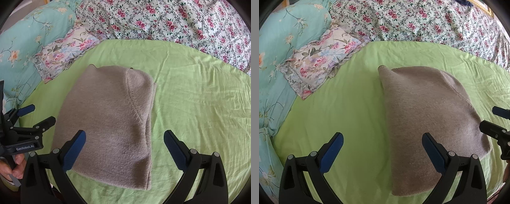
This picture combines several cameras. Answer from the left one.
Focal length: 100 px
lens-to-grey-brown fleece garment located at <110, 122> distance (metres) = 0.16
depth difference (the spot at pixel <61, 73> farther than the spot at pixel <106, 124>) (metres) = 0.25
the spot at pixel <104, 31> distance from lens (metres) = 0.45
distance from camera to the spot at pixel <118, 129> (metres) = 0.16
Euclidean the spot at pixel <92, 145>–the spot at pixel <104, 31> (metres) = 0.59
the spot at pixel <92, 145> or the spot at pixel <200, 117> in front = spot at pixel <92, 145>
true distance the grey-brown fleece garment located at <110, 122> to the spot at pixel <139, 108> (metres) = 0.06
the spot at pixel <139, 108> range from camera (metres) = 0.17
